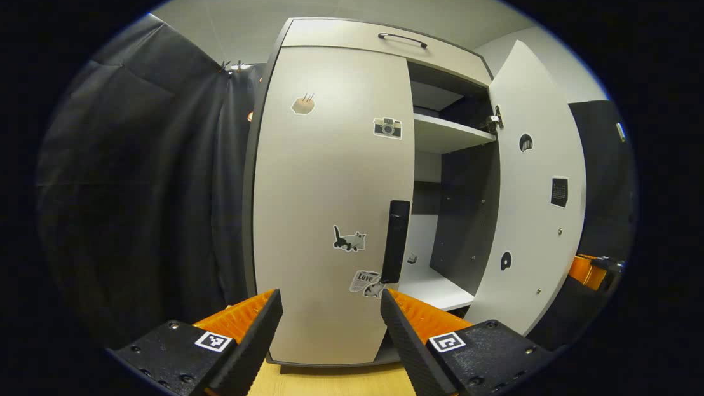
Query: Determine whether the shelf at column 450, row 138 is positioned farther from the camera than the spot at pixel column 254, row 216.
Result: yes
Query: What distance is the spot at pixel column 230, row 285 from the camera at? [millimetres] No need to be exact. Answer in a sentence.
Result: It's about 811 millimetres away.
Query: Which has the larger depth value, the spot at pixel column 441, row 227 or the spot at pixel column 365, row 75? Answer in a sentence.
Result: The spot at pixel column 441, row 227 is the more distant one.
Query: What's the depth of the shoe cabinet at column 333, row 181 in this frame? [millimetres] No need to be exact. Tell me briefly.
Result: Roughly 303 millimetres from the viewpoint.
Query: What distance separates the shelf at column 450, row 138 from the spot at pixel column 365, row 75? [millimetres] No need to be exact. Tell me briefly.
Result: 274 millimetres or so.
